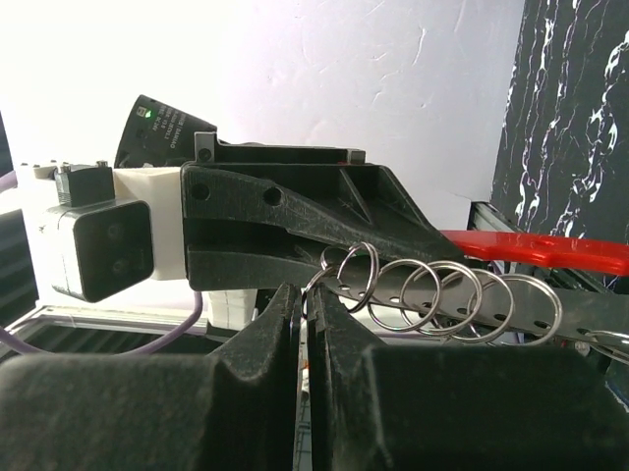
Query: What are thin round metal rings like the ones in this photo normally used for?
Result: They are normally used for holding keys or other small items together.
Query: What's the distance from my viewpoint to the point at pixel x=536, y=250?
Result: It's about 154mm away.
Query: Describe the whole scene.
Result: Two dark gripper fingers reach in from the bottom edge, close to several thin metal rings. Behind them is a black and white piece of robotic equipment, with a bright red object to its right. A white surface and a black surface with white veins fill the background.
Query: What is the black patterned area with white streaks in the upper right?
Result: A marble-look surface
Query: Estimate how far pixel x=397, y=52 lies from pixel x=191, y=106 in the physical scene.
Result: Approximately 379mm.
